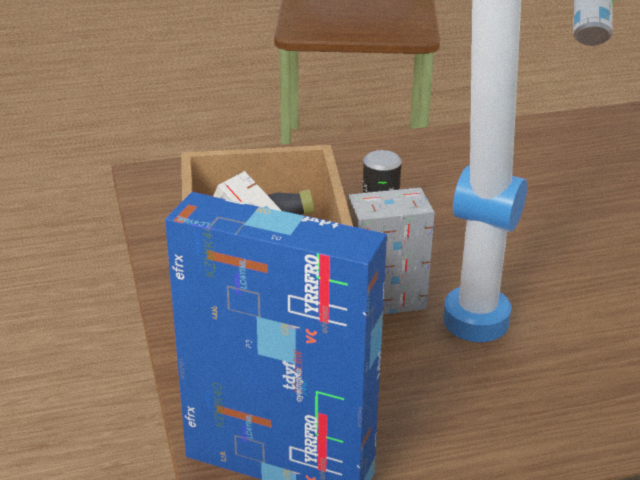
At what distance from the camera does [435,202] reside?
63.11 inches

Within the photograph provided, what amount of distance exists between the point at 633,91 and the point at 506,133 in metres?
2.577

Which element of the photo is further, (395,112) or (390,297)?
(395,112)

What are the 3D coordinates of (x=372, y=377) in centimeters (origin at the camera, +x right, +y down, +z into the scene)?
(5.2, 13.6, 102.5)

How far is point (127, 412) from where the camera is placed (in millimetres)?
2209

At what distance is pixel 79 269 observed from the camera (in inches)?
104.14

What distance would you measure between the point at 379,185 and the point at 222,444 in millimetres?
476

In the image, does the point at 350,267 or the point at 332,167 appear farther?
the point at 332,167

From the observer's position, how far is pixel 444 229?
154.0 centimetres

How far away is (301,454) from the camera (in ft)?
3.535

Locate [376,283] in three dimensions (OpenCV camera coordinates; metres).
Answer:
(0.052, 0.040, 0.960)

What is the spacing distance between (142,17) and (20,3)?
1.736ft

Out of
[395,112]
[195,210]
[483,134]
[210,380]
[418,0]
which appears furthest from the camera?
[395,112]

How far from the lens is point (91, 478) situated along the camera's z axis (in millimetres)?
2052

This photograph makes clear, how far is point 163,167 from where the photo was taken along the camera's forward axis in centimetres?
168.7

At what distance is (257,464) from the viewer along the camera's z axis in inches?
43.74

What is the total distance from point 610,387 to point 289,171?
0.498 meters
